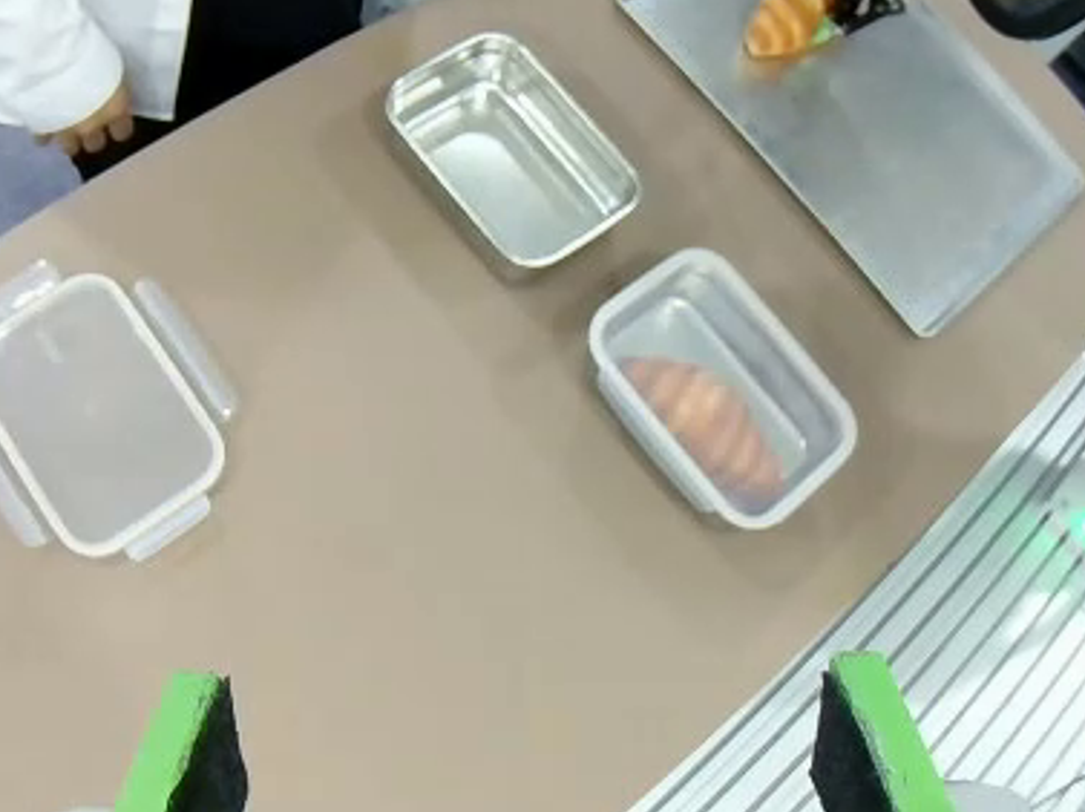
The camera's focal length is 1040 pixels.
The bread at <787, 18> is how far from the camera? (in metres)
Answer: 0.867
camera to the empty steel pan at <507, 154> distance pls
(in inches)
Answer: 31.8
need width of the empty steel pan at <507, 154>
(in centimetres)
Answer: 12.5
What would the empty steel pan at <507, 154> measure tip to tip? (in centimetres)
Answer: 18.8
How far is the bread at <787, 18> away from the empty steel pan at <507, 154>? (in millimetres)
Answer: 292
